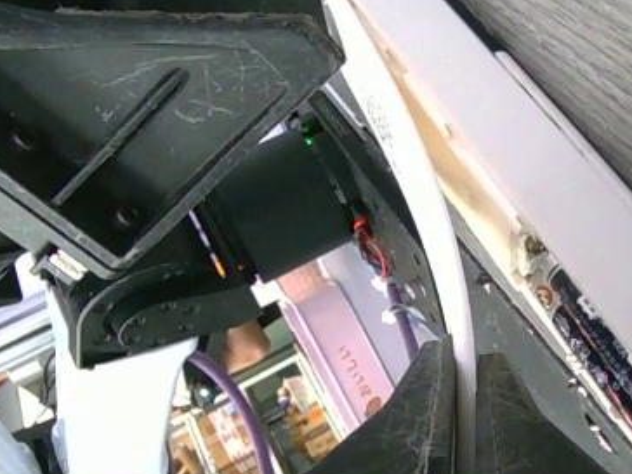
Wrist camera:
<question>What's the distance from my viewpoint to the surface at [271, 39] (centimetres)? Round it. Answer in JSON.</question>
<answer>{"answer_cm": 17}</answer>
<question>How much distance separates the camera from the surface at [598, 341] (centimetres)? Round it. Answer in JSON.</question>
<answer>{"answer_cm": 13}</answer>
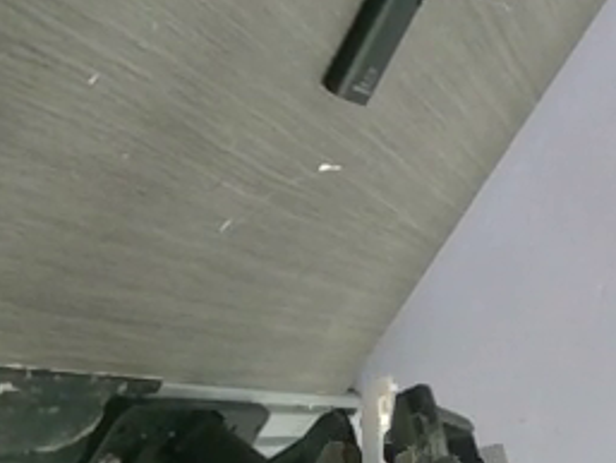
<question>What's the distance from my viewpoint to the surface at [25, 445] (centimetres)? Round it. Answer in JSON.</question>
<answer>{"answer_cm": 51}</answer>
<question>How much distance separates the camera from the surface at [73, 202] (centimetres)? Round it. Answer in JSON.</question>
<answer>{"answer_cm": 44}</answer>
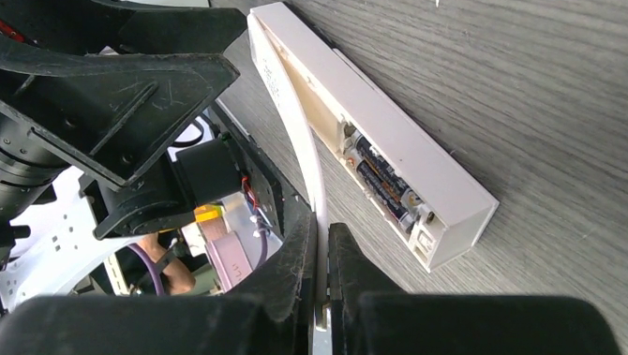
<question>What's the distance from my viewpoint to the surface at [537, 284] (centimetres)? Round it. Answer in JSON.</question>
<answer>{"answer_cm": 13}</answer>
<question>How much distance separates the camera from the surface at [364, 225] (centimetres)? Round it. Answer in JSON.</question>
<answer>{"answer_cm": 23}</answer>
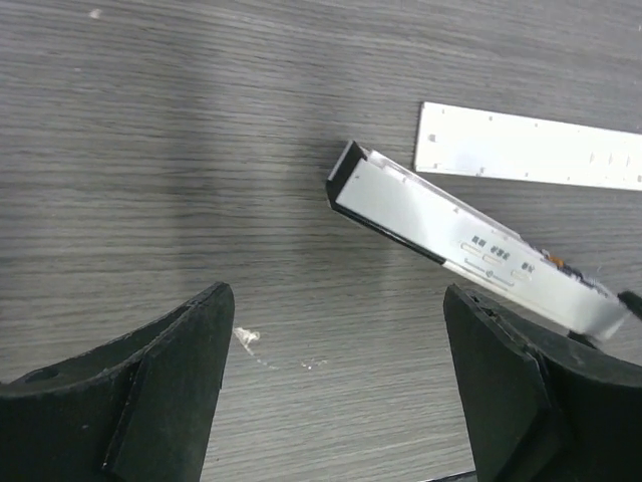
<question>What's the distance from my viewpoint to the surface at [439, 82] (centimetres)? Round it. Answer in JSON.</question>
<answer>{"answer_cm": 18}</answer>
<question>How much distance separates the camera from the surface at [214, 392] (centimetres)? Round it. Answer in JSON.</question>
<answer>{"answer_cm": 13}</answer>
